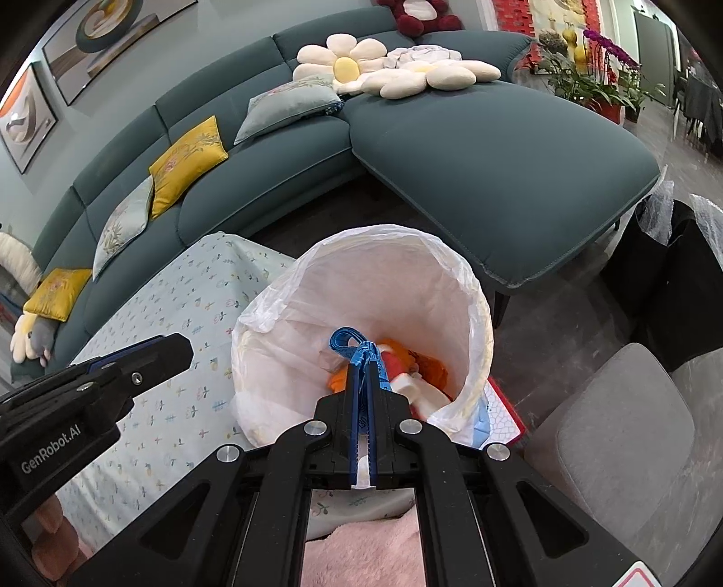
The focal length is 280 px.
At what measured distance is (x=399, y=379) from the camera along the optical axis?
0.349 m

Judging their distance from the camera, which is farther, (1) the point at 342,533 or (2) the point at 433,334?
(2) the point at 433,334

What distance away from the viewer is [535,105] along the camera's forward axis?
1.703ft

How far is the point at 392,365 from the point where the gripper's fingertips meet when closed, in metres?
0.238

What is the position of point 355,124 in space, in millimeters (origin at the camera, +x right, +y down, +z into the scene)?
(-26, -593, 791)

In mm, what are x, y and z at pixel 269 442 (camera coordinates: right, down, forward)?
(-76, 113, 200)

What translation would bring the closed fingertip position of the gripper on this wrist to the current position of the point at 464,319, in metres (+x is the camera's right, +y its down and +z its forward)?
(0.104, -0.021, 0.149)

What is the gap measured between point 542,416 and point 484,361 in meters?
0.499

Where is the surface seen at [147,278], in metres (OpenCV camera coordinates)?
(-0.806, -0.095, 0.816)

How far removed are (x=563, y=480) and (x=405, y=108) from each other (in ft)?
3.025

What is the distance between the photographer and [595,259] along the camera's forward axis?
0.676 m

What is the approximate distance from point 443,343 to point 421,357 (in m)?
0.059

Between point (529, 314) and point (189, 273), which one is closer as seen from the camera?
point (189, 273)

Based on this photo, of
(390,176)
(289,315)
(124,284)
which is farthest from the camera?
(124,284)

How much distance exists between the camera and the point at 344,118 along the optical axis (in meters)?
0.860

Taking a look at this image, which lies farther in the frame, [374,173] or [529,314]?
[374,173]

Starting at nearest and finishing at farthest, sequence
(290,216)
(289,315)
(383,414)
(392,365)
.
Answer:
(383,414), (289,315), (392,365), (290,216)

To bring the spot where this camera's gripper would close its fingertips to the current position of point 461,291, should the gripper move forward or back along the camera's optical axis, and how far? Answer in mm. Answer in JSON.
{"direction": "forward", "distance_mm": 118}

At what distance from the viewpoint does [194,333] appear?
0.349 meters

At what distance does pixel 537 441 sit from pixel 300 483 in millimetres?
475

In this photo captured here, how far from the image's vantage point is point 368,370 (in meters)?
0.114

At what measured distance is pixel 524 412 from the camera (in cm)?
53.5

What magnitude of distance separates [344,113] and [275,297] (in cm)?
91.6

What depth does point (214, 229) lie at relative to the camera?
0.835m

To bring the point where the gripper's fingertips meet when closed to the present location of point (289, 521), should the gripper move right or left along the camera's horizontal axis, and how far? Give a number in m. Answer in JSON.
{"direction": "left", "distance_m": 0.017}

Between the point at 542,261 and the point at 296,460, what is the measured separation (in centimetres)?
45.7

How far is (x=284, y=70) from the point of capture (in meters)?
1.017
